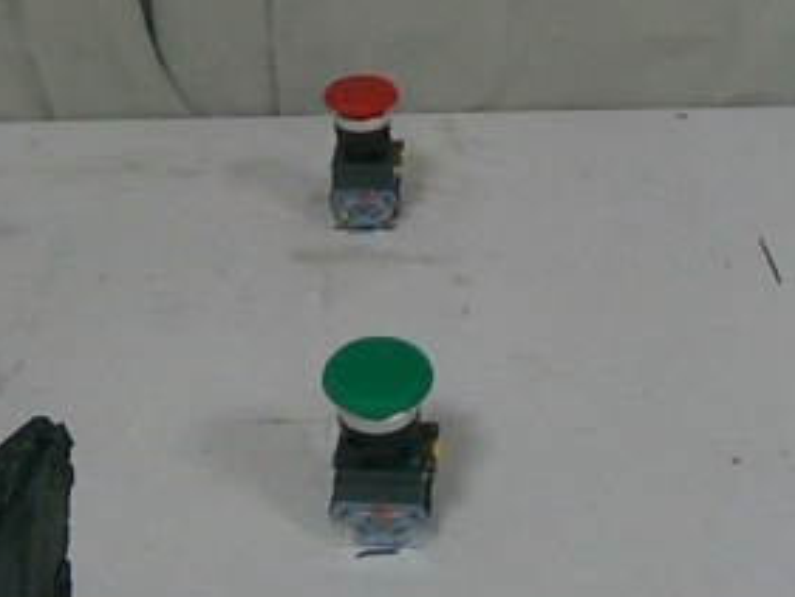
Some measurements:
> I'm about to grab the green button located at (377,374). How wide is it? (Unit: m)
0.037
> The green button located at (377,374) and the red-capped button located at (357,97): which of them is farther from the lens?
red-capped button
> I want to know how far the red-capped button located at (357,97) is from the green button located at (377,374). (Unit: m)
0.214
